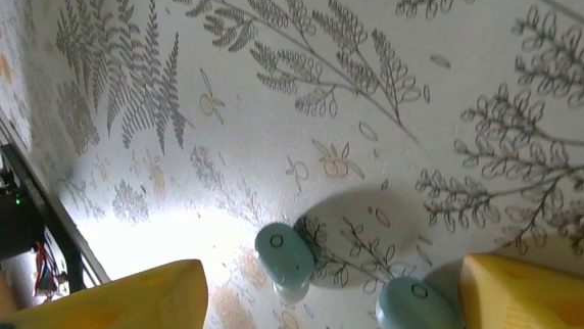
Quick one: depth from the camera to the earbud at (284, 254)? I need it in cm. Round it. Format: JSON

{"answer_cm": 12}

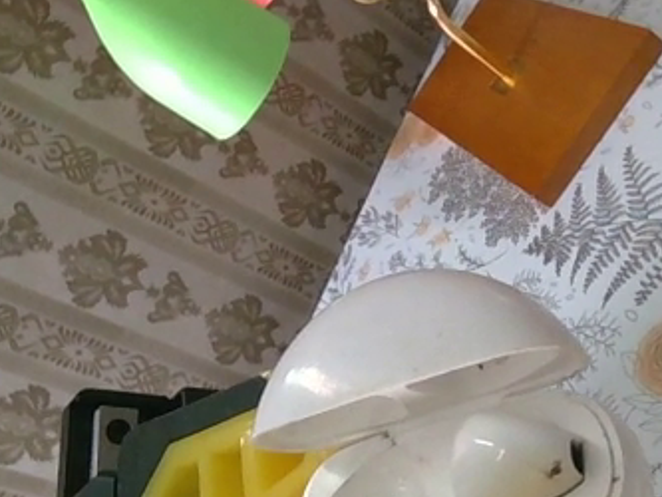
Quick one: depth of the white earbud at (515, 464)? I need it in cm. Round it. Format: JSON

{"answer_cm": 9}

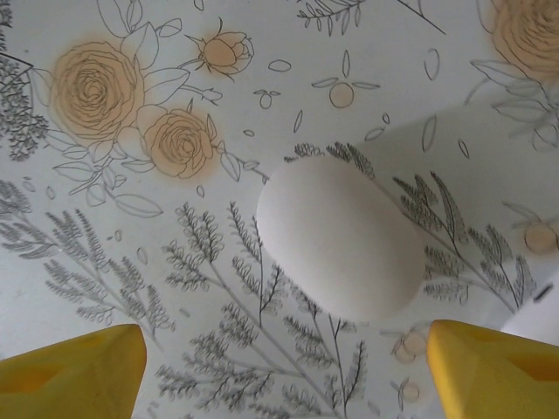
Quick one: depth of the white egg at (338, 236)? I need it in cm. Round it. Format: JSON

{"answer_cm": 10}

